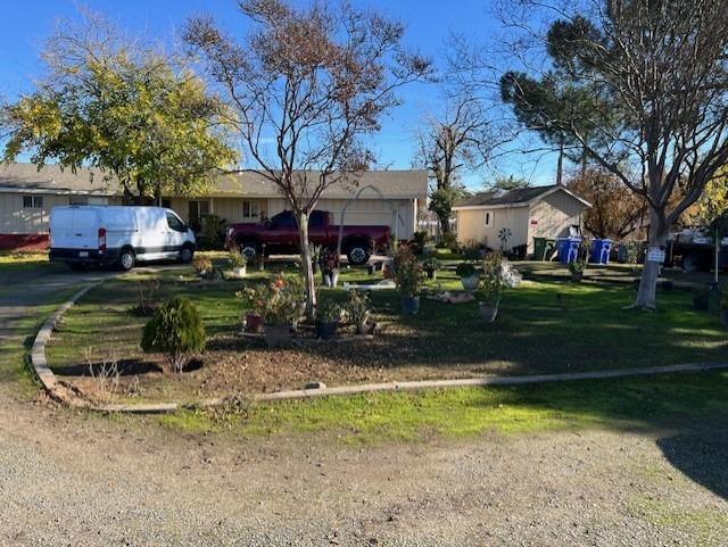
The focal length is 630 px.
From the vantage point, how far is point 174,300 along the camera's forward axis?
7.16 metres

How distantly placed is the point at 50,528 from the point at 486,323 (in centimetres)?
783

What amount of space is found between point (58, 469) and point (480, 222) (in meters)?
30.1

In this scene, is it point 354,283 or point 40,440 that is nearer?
point 40,440

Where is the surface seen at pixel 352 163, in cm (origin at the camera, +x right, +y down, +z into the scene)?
(-19, -172, 979)

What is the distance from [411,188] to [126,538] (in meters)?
26.9

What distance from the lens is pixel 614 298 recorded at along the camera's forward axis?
1436 cm

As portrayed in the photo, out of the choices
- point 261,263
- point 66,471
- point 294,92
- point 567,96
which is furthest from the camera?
point 261,263

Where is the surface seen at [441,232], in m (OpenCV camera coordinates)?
(4.54, -2.38, 36.59)

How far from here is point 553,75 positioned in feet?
46.0

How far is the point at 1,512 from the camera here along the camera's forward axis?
12.2ft

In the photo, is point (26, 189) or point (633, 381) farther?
point (26, 189)

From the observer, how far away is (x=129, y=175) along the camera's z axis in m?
22.9

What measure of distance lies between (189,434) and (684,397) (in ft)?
16.9

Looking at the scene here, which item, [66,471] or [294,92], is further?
[294,92]

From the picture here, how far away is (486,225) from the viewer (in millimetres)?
32156

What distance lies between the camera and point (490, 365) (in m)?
7.77

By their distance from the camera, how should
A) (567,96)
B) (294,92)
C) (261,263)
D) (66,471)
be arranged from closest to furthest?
1. (66,471)
2. (294,92)
3. (567,96)
4. (261,263)

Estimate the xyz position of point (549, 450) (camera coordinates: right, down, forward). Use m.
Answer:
(1.47, 1.41, 4.98)

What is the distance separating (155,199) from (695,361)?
2378cm

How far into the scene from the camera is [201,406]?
586cm

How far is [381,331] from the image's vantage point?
9.41 m

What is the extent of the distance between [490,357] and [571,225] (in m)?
21.4
